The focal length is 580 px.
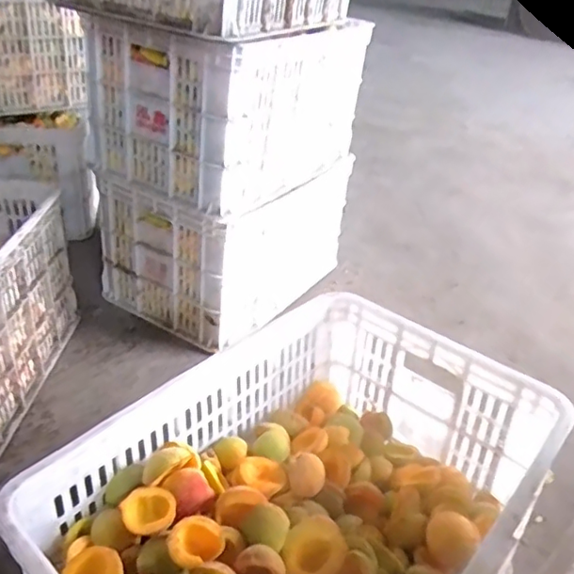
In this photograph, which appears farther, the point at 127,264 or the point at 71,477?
the point at 127,264

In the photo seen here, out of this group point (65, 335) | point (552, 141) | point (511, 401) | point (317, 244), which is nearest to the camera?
point (511, 401)

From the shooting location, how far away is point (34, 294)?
0.95 meters

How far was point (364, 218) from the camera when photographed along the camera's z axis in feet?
4.96

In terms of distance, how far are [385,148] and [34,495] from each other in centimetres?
171.1

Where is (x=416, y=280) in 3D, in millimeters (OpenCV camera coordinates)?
(294, -14, 1312)

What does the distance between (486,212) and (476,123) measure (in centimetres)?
71.4

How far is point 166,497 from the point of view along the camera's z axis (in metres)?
0.57

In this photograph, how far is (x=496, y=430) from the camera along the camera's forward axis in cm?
69.0

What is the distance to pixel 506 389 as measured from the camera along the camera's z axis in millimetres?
660

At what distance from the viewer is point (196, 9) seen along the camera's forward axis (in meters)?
0.80

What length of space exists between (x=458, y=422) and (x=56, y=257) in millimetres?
721

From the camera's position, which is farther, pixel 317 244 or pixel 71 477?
pixel 317 244

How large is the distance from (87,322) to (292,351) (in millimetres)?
611

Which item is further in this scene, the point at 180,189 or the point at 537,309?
the point at 537,309

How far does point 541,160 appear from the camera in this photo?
213.0 cm

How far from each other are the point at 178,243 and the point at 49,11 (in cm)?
64.5

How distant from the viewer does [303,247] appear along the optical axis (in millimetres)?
1236

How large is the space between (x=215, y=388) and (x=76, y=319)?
1.822ft

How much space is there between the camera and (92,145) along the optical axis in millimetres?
1135

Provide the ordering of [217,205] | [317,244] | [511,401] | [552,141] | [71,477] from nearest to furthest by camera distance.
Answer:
[71,477], [511,401], [217,205], [317,244], [552,141]

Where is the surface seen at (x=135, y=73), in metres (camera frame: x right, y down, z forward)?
(-0.243, -0.343, 0.928)

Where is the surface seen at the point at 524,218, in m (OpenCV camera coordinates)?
(0.711, -0.204, 1.727)
